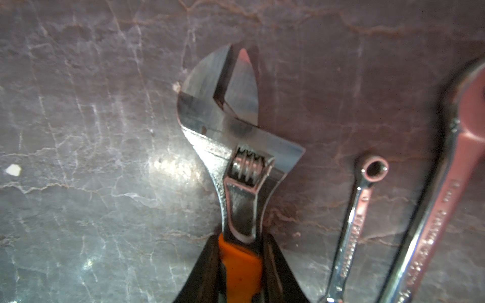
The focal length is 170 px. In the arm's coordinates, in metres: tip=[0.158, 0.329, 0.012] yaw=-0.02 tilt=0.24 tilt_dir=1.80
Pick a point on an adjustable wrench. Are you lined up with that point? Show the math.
Adjustable wrench: pixel (230, 125)
Where the gripper would land: (240, 246)
Gap right in the picture ≈ -0.005 m
Gap up in the picture ≈ 0.063 m
Picture right, in the arm's axes = (cos(yaw), sin(yaw)) = (cos(-0.02), sin(-0.02)) = (1.000, -0.020)
Picture up, in the arm's axes = (-sin(yaw), cos(yaw)) = (0.020, 1.000)
Move = gap right × picture right + gap up × picture up = -0.005 × (1.000, -0.020) + 0.063 × (0.020, 1.000) = (-0.004, 0.063) m
New position = tip + move = (0.158, 0.329) + (-0.004, 0.063) = (0.154, 0.392) m
Length of the move = √((-0.004)² + 0.063²) = 0.063 m
Lined up (within 0.02 m)? 0.063 ≥ 0.02, so no
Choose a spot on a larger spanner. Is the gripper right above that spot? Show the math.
Larger spanner: pixel (432, 209)
Where the gripper would land: (240, 246)
Gap right in the picture ≈ 0.098 m
Gap up in the picture ≈ 0.024 m
Picture right, in the arm's axes = (cos(yaw), sin(yaw)) = (cos(-0.02), sin(-0.02)) = (1.000, -0.020)
Picture up, in the arm's axes = (-sin(yaw), cos(yaw)) = (0.020, 1.000)
Move = gap right × picture right + gap up × picture up = 0.098 × (1.000, -0.020) + 0.024 × (0.020, 1.000) = (0.098, 0.022) m
New position = tip + move = (0.158, 0.329) + (0.098, 0.022) = (0.256, 0.351) m
Length of the move = √(0.098² + 0.022²) = 0.100 m
Lined up (within 0.02 m)? 0.100 ≥ 0.02, so no
